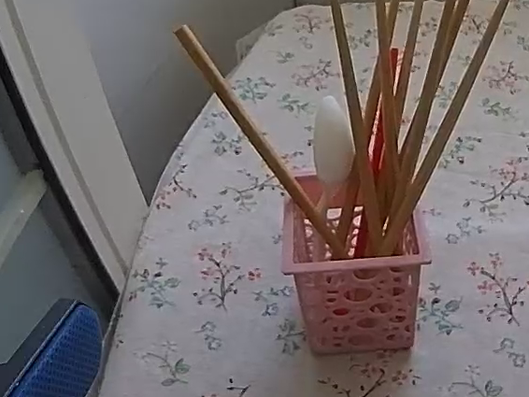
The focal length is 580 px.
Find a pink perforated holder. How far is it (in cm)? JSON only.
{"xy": [356, 304], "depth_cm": 32.0}
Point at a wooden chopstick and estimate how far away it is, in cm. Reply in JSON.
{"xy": [185, 35], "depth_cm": 30.2}
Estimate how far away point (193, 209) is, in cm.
46.0
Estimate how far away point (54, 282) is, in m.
0.332
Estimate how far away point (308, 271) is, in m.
0.293
